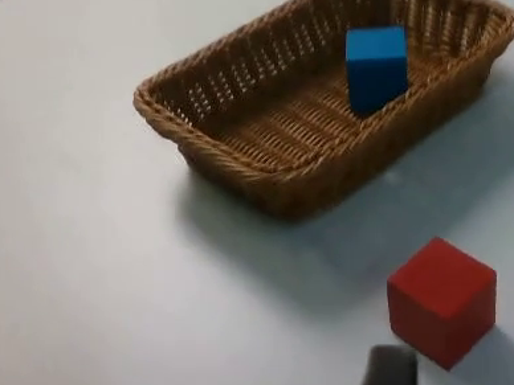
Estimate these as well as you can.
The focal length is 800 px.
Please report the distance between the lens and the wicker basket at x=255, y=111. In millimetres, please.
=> Around 712 mm.
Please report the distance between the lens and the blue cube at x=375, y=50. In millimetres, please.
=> Around 669 mm.
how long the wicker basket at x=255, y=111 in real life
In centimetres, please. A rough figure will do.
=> Around 30 cm.
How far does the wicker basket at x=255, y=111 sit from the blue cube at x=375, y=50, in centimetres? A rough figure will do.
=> Around 12 cm.
